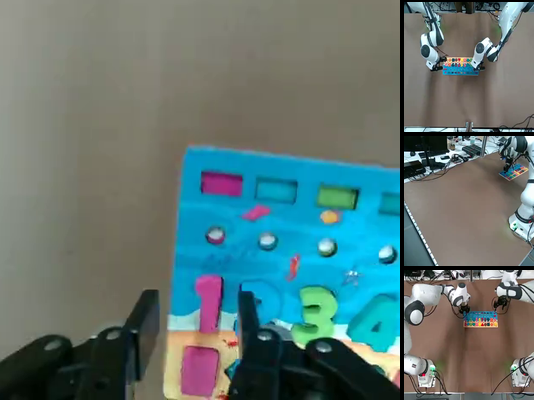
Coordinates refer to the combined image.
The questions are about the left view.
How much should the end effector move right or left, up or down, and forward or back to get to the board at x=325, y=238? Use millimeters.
69 right / 25 up / 34 forward

